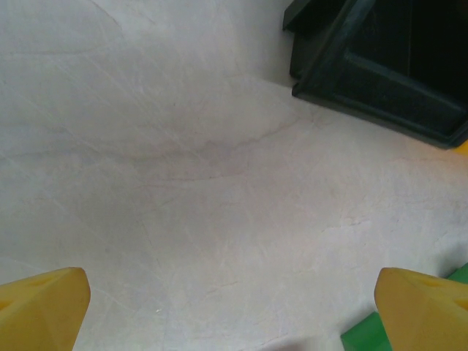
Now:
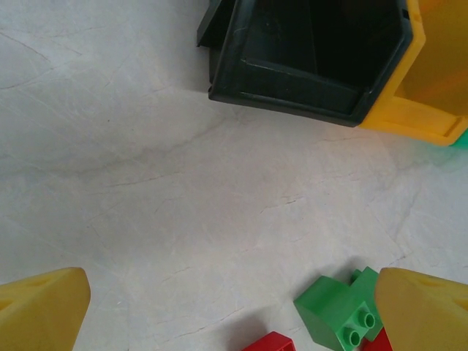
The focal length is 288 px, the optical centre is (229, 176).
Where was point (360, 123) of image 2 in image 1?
[456, 147]
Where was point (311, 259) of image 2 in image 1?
[366, 291]
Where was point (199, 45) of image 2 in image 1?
[284, 29]
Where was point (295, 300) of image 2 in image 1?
[342, 335]
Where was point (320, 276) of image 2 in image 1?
[373, 311]
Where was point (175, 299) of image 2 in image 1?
[217, 315]
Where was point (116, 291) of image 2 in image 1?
[158, 297]
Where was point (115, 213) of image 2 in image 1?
[167, 210]
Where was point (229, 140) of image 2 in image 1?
[300, 144]
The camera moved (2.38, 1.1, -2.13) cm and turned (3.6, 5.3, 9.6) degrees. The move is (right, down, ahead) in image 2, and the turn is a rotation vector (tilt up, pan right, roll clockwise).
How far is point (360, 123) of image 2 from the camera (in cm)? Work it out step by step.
In image 1: (456, 147)
Lens distortion: small
Corrected for the turn = (456, 147) rotated by (-3.6, -5.3, -9.6) degrees = (408, 134)
Shift in x = 408 - 360 = 48 px
Pixels from centre = 408 - 229 = 179 px
Depth = (focal length * move right - pixels from centre * move ahead) / shift = (288 * 2.38 - 179 * (-2.13)) / 48 = (685.44 - (-381.27)) / 48 = 1066.71 / 48 = 22.2 cm
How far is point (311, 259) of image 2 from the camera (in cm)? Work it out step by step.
In image 1: (366, 291)
Lens distortion: small
Corrected for the turn = (366, 291) rotated by (-3.6, -5.3, -9.6) degrees = (356, 285)
Shift in x = 356 - 311 = 45 px
Pixels from centre = 356 - 229 = 127 px
Depth = (focal length * move right - pixels from centre * move ahead) / shift = (288 * 2.38 - 127 * (-2.13)) / 45 = (685.44 - (-270.51)) / 45 = 955.95 / 45 = 21.2 cm
